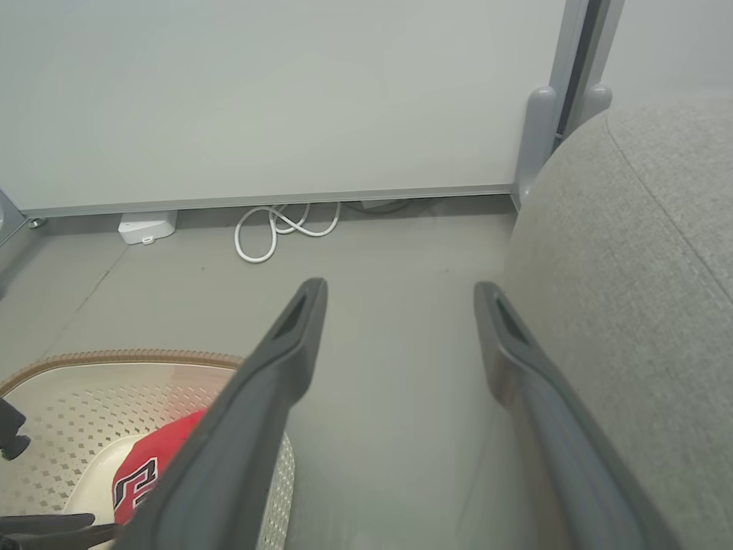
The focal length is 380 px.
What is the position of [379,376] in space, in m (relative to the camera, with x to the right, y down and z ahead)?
(0.018, 0.135, 0.499)

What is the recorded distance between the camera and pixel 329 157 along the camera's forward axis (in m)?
0.613

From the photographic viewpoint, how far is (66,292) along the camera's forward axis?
67.9cm

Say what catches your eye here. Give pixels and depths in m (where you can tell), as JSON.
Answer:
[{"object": "small white box", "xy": [146, 226], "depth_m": 0.738}, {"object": "coiled white cable", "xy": [276, 228]}]

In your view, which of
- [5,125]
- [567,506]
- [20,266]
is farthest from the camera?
[20,266]

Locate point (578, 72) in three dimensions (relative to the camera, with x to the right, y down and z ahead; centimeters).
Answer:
(29.6, -28.6, 48.7)

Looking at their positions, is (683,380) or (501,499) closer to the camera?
(683,380)

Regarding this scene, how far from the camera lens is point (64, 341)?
1.982 ft

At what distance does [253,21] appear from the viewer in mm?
476

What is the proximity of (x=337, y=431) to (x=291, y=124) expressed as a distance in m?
0.441

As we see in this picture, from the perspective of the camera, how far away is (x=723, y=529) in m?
0.105

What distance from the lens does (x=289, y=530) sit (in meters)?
0.391

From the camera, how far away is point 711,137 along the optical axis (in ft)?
0.601

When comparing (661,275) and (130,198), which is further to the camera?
(130,198)

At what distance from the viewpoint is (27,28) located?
49.7cm

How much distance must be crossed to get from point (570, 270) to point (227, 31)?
0.511 m

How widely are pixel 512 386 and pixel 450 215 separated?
0.662 metres

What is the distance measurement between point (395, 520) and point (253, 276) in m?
0.430
